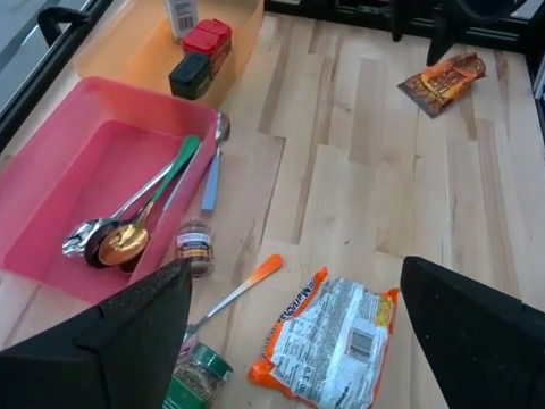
Measured from the camera, the farther of the spot at pixel x=300, y=164 and the spot at pixel x=436, y=69 is the spot at pixel x=436, y=69.
The scene depth at the spot at pixel x=35, y=219 is 42.6 centimetres.
The depth of the spot at pixel x=350, y=88 is 56.7 centimetres.
